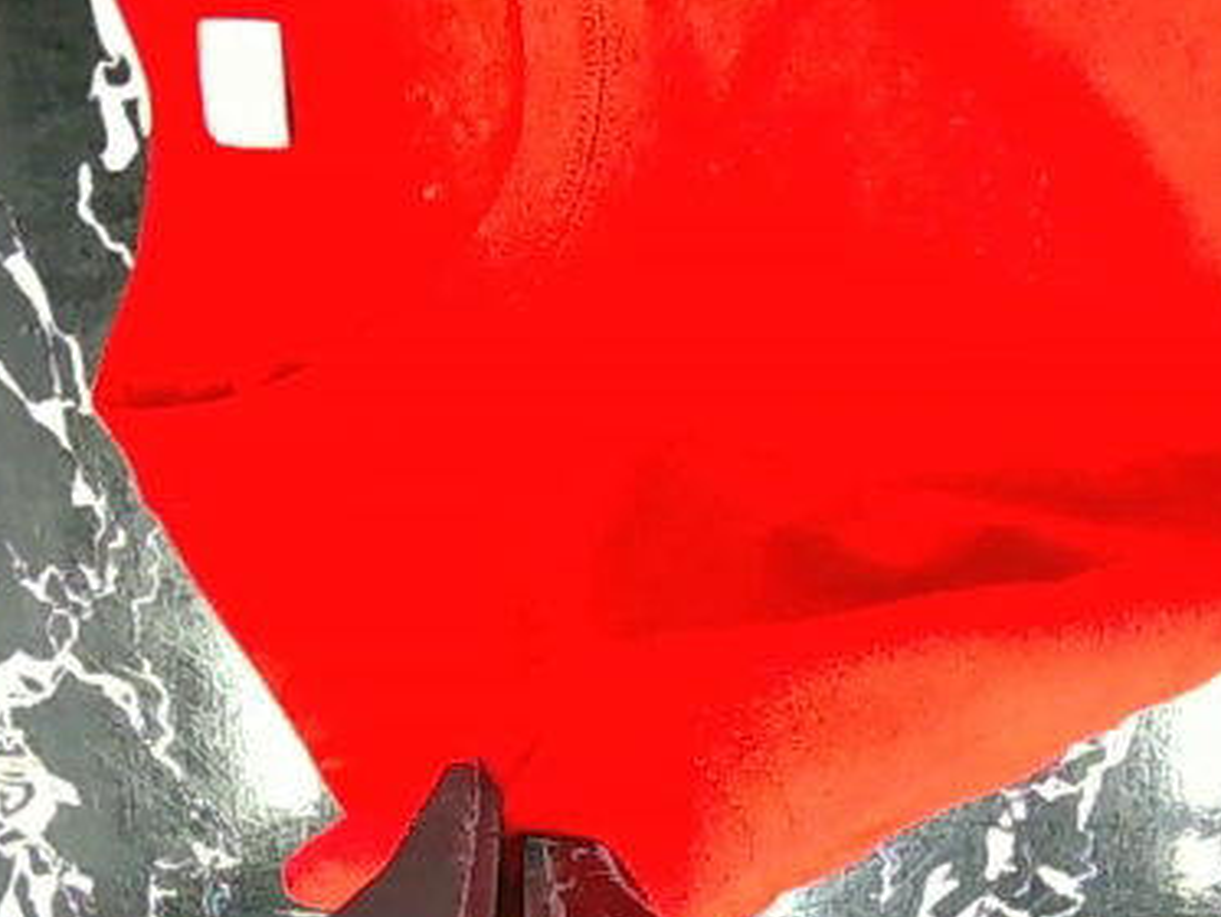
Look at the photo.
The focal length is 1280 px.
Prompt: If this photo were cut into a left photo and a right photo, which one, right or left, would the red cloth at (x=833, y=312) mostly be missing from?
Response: left

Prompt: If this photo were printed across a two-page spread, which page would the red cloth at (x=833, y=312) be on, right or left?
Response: right

